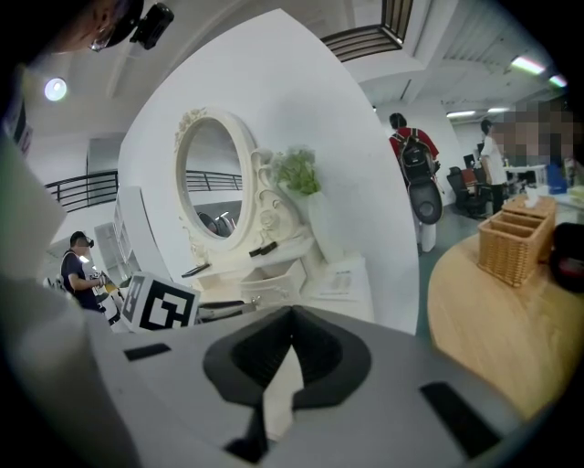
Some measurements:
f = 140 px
pixel <381, 301> observed depth:
41.2 cm
camera range to pixel <255, 272>:
37.7 cm
pixel <349, 271>/pixel <335, 164> closer to camera:
pixel <349, 271>
camera-to-pixel <307, 275> distance:
33.9 cm
